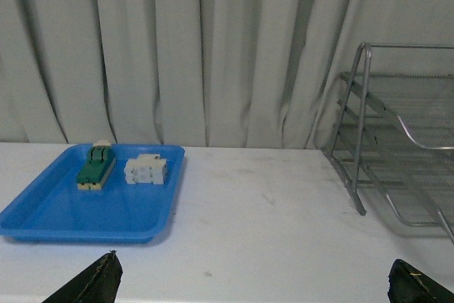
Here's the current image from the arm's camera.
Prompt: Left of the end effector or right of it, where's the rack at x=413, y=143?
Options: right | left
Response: right

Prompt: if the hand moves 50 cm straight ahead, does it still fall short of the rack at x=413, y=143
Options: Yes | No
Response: No

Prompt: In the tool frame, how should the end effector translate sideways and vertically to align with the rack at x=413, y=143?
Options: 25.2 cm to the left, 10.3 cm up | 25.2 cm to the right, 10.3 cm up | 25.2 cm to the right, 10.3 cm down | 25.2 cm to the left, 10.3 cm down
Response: 25.2 cm to the right, 10.3 cm down

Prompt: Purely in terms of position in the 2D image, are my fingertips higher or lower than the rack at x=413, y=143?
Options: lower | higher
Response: lower

